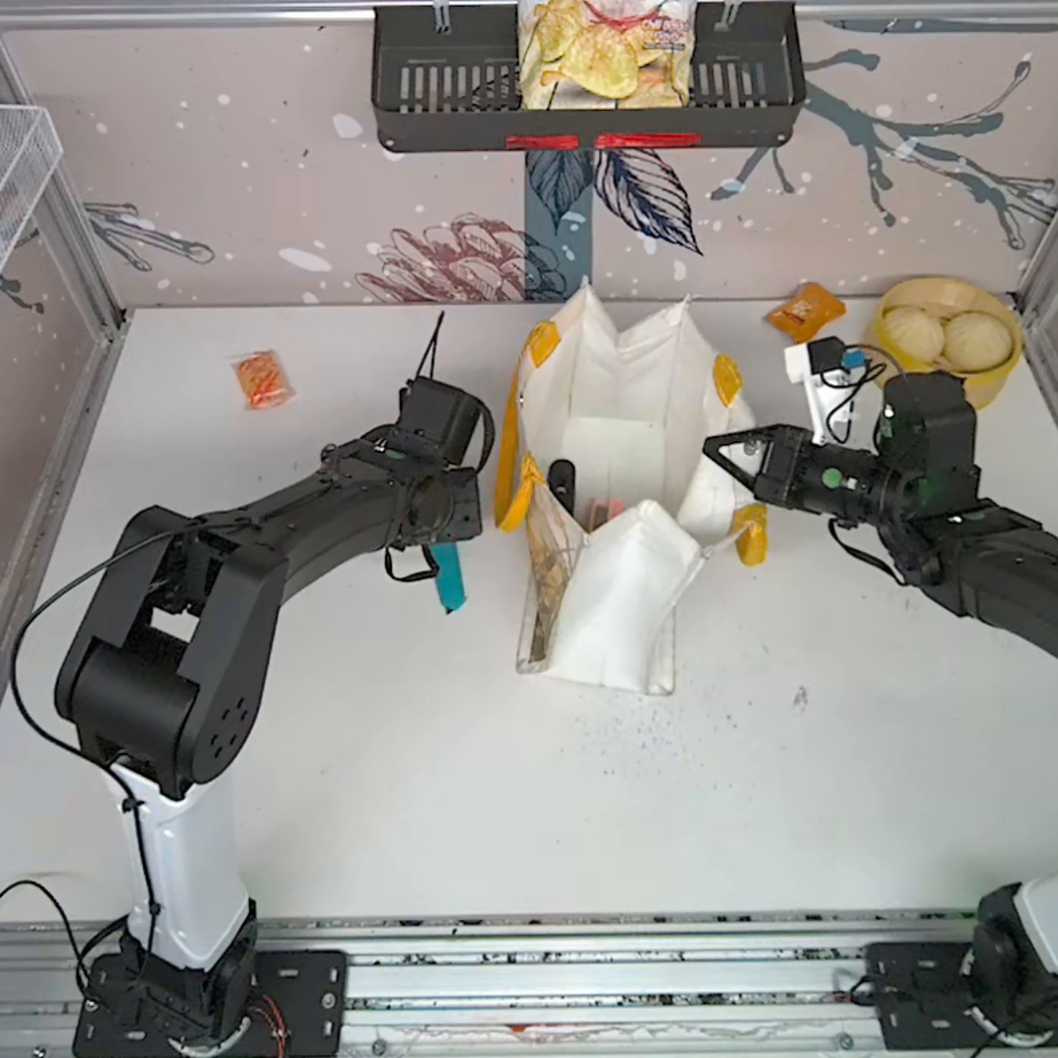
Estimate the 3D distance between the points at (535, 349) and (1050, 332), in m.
0.773
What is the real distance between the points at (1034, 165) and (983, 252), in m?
0.123
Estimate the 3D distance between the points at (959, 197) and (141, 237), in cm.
100.8
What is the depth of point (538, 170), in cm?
115.1
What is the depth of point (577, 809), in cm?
85.2
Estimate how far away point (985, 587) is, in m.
0.638
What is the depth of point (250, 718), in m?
0.541
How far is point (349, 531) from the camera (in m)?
0.656
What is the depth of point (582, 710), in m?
0.897
